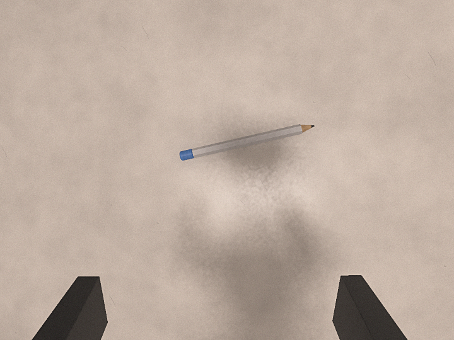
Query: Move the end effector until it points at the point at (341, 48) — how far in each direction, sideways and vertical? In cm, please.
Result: Roughly 10.7 centimetres to the right and 6.8 centimetres up.
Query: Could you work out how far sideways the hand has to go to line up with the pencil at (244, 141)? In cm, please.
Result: About 2.0 centimetres to the right.
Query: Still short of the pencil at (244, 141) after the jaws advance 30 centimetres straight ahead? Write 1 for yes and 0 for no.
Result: 0
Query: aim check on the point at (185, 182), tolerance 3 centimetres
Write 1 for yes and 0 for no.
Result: 0
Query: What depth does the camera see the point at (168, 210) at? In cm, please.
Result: Estimated at 29.6 centimetres.
